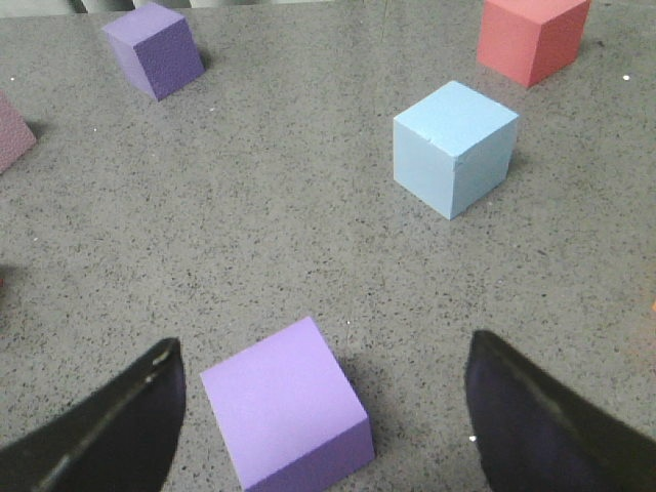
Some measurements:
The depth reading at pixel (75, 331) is 14 inches.
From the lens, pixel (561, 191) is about 15 inches away.
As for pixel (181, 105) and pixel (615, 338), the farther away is pixel (181, 105).
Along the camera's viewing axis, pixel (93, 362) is 13 inches out.
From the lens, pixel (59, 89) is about 21 inches away.
